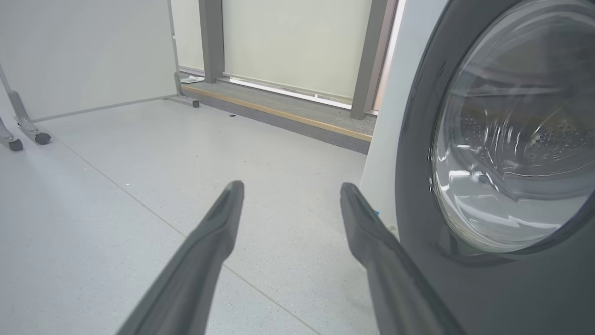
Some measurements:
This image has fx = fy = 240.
(1) distance from camera to the spot at pixel (51, 179)? In cm, please. Don't use digits.
Solution: Ninety centimetres.
(2) How far does the spot at pixel (338, 225) sit from the spot at pixel (92, 254)? In cm, please. Don't use digits.
Solution: Seventy centimetres.
(3) distance camera the spot at pixel (192, 60)
In cm, please. Don't use digits.
Solution: Two hundred thirteen centimetres.
(4) What is the depth separation between the spot at pixel (101, 119) and the spot at pixel (200, 51), the farther of the two? In cm, please. Don't use digits.
Solution: Fifty-five centimetres.
(5) Kindly provide the distance between the spot at pixel (51, 179) and the spot at pixel (101, 119). In cm, please. Don't use digits.
Solution: Seventy-three centimetres.
(6) In this picture, how far from the camera is the spot at pixel (338, 225)? In cm, please. Don't use digits.
Solution: Eighty-three centimetres.
